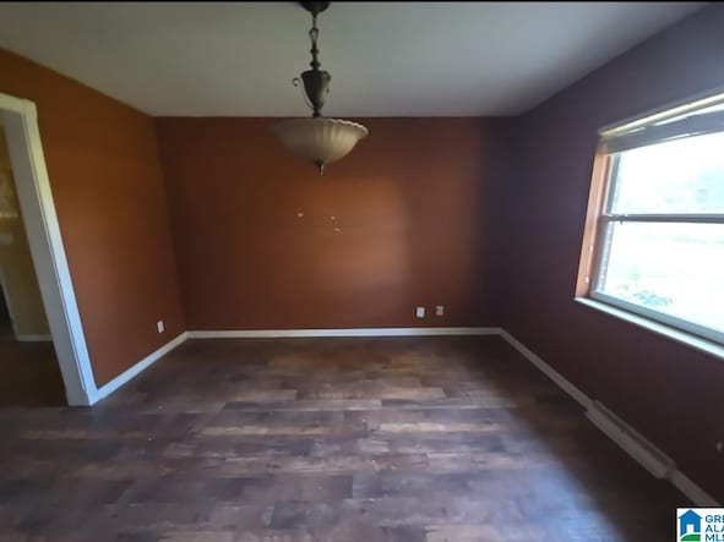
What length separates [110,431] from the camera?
2294 mm

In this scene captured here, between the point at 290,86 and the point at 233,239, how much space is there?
175cm

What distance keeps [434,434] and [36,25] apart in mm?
3117

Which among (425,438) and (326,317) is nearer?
(425,438)

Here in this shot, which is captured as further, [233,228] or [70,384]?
[233,228]

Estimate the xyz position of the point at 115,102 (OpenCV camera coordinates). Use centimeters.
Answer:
(-210, -144, 294)

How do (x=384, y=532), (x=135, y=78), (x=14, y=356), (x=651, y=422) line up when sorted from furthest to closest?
(x=14, y=356) → (x=135, y=78) → (x=651, y=422) → (x=384, y=532)

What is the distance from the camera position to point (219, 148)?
11.6 ft

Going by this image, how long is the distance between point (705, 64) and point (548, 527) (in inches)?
89.9

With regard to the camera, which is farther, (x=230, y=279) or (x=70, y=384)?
(x=230, y=279)

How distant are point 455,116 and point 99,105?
3.14m

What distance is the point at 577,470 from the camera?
1.83 metres

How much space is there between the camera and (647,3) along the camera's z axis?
688 millimetres

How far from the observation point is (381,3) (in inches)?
32.1

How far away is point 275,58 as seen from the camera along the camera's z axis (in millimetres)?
2114

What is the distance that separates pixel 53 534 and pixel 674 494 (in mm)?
2971

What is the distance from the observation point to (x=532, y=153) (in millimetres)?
3221

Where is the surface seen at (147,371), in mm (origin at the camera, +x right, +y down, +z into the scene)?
(-1962, 922, 3158)

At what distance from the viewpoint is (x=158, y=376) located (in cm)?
305

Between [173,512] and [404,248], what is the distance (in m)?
2.85

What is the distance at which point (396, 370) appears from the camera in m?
3.06

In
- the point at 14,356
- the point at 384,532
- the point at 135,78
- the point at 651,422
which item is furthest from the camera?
the point at 14,356

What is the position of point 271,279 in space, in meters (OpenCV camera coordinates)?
(-1.00, 0.09, 3.79)
